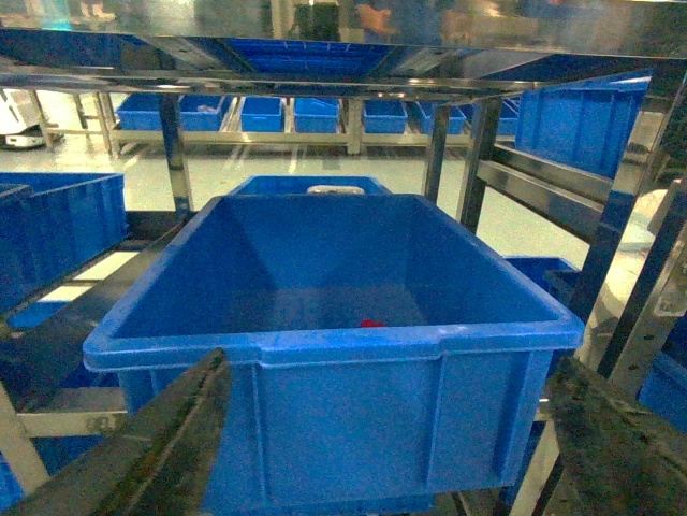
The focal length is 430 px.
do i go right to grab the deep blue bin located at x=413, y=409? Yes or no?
Yes.
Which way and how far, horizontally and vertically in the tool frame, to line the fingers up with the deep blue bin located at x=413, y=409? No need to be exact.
Right: 4 centimetres, down: 18 centimetres.
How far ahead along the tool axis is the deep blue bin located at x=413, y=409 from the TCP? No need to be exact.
Approximately 15 centimetres.
